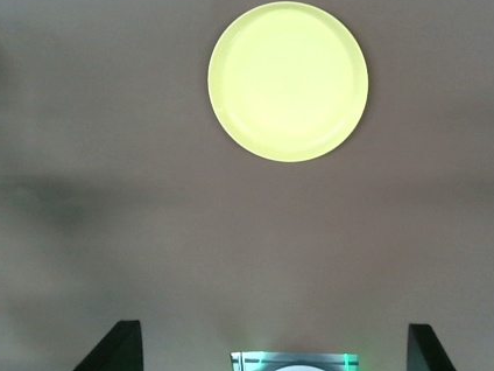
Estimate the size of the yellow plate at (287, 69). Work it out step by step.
True size: about 18.5 cm
Opposite edges: (288, 2), (288, 161)
Size in pixels = 161 - 2 = 159 px
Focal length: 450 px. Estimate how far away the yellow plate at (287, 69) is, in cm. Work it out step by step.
Distance = focal length * true size / size in pixels = 450 * 18.5 / 159 = 52.4 cm
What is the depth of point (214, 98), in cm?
53.5
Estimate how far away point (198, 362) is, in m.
0.705
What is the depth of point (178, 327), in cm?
68.0
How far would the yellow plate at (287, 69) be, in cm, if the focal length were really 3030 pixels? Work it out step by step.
Distance = focal length * true size / size in pixels = 3030 * 18.5 / 159 = 352.5 cm
